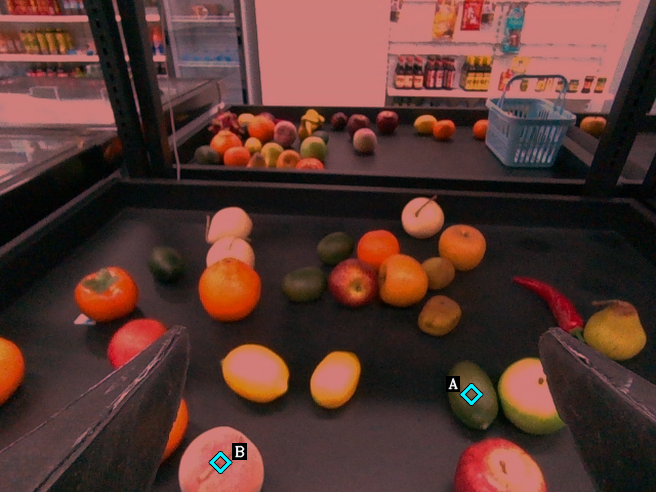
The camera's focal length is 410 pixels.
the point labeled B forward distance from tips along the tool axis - 15.5 cm
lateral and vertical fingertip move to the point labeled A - right 16.3 cm / down 32.2 cm
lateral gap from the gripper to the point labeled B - left 11.0 cm
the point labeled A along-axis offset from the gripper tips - 26.0 cm
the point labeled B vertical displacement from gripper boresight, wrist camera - down 29.6 cm
